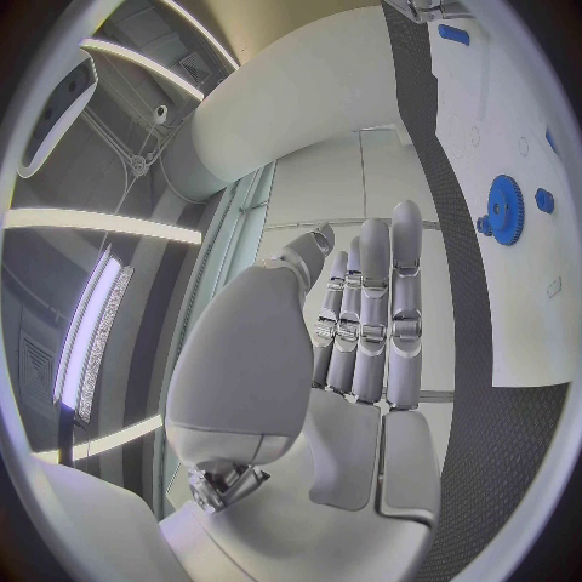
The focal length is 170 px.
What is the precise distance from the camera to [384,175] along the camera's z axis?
1039 mm

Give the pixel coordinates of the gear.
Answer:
[501, 210]

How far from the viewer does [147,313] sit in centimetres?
130.5

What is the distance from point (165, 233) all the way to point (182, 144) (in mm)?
724

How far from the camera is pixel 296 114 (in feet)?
2.86

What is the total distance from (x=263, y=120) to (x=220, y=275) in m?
1.36

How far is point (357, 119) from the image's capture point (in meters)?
0.83

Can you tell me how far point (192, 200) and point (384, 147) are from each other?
2042 mm

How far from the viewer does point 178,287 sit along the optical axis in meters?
1.51

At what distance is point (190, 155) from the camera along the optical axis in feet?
3.78

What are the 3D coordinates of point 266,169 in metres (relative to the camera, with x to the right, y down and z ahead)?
(-0.379, -1.373, 2.022)

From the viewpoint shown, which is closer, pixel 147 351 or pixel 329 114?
pixel 329 114

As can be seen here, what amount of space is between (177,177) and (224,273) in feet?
3.30

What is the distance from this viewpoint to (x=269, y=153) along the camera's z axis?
3.792 ft

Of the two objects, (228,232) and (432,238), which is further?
(228,232)

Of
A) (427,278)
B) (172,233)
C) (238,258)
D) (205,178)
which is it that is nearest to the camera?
(427,278)

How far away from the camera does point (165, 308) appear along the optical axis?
1.48 m

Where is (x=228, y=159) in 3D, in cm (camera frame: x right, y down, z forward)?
(-57.1, -94.2, 120.8)
